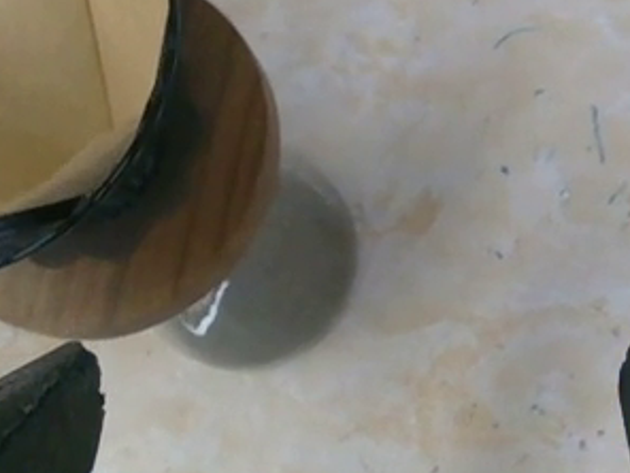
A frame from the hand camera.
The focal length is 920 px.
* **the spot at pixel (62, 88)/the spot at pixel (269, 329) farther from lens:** The spot at pixel (269, 329).
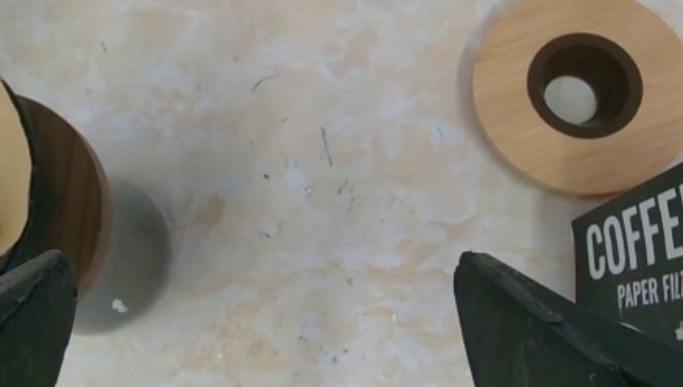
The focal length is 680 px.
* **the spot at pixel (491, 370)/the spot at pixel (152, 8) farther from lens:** The spot at pixel (152, 8).
